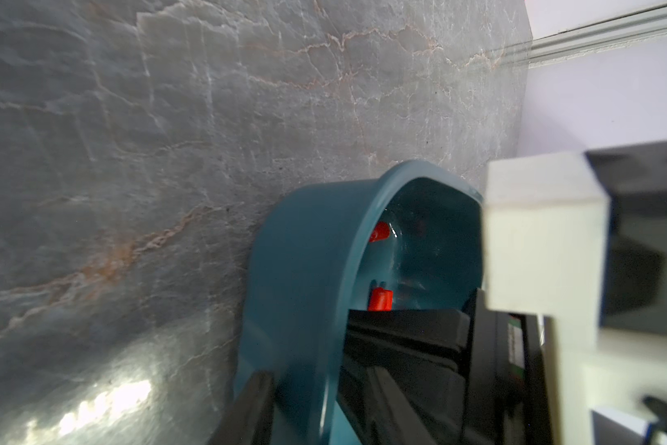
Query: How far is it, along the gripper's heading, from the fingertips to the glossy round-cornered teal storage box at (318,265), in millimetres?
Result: I'd say 14mm.
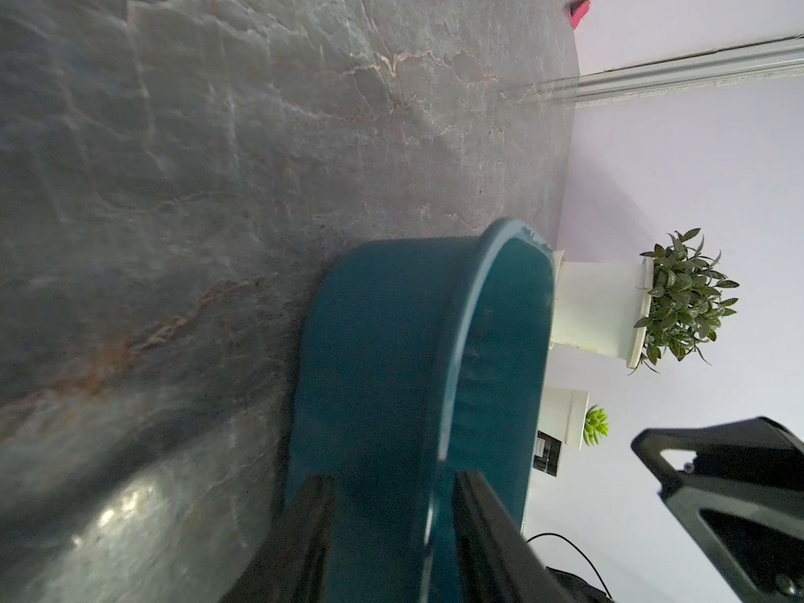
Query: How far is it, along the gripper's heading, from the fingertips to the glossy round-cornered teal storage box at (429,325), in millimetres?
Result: I'd say 20mm.
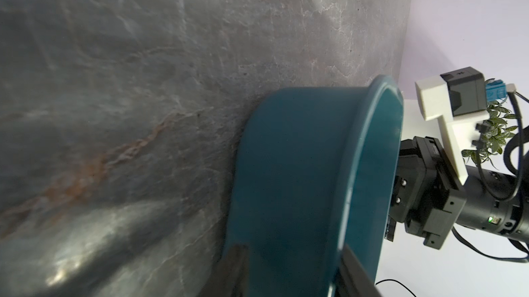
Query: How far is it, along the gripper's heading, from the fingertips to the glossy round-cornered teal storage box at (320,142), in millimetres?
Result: I'd say 21mm.
